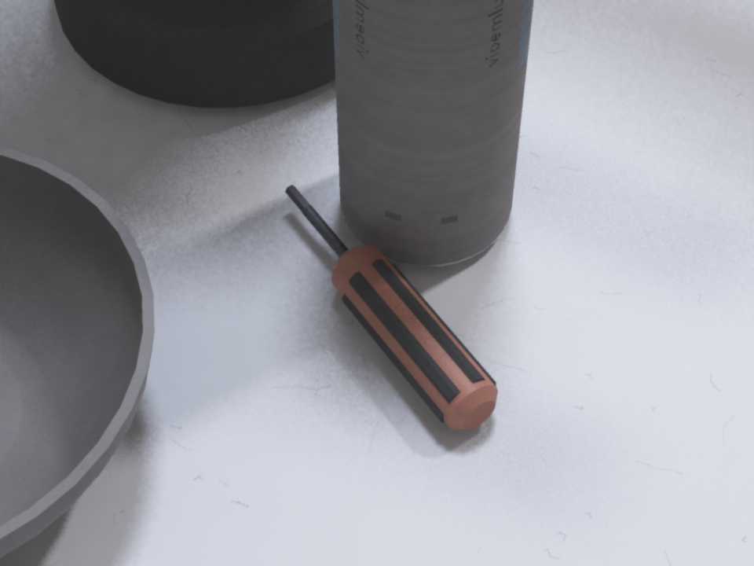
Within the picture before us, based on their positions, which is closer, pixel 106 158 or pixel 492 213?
pixel 492 213

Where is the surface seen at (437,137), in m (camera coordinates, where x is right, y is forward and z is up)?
(0.016, 0.399, 0.039)

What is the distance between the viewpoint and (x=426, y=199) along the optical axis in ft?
1.376

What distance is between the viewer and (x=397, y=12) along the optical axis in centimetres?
36.6

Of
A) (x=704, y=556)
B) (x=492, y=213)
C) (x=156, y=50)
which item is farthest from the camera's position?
(x=156, y=50)

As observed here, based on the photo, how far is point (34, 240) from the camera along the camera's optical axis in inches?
16.90

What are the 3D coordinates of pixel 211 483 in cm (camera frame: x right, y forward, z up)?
(-4.5, 40.5, -5.4)

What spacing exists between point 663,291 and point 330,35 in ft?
0.435

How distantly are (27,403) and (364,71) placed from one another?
0.132m

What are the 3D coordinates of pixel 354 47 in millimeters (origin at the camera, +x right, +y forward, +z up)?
(-6, 386, 61)

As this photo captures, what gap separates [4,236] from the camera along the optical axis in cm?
43.2

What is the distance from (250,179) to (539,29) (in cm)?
11.7

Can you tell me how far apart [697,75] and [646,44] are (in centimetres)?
2.2

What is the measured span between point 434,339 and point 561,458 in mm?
48

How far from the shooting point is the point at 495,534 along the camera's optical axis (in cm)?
39.6

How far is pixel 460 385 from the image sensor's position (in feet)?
1.324

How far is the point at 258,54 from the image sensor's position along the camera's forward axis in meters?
0.467

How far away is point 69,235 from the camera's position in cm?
42.2

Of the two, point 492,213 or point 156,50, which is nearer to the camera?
point 492,213

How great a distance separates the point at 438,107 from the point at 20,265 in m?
0.133

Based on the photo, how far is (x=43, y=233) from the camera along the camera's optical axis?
0.427m

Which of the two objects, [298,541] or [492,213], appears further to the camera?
[492,213]

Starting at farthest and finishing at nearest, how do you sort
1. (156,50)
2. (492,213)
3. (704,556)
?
(156,50) → (492,213) → (704,556)
